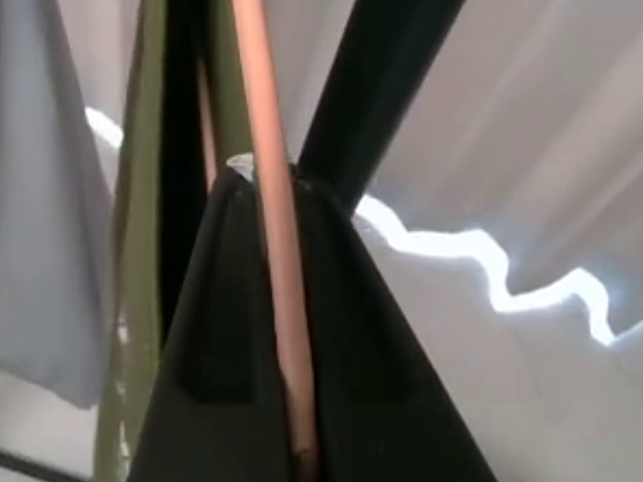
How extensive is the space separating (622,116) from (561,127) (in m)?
0.080

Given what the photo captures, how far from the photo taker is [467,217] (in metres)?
1.295

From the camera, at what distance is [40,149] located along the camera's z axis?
421 mm

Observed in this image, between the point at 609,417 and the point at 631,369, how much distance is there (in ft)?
0.347

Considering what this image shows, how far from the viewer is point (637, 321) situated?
53.22 inches

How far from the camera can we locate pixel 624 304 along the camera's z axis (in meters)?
1.348

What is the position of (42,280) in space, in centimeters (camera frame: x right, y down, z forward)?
(-22.3, 3.1, 53.8)

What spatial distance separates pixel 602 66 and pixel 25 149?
77.1 centimetres

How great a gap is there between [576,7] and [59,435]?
90.4 cm

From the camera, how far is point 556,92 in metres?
0.996

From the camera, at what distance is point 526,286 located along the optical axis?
4.429 feet

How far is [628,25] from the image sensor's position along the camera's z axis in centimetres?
88.4

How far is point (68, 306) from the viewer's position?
581mm

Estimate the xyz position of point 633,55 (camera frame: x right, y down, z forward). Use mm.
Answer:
(377, -230, 919)

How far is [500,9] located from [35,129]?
67.3cm

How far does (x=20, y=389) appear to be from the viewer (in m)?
1.030

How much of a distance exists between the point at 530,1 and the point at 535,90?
0.489 feet

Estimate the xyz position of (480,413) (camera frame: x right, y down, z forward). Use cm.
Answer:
(25.6, 28.3, 124.1)
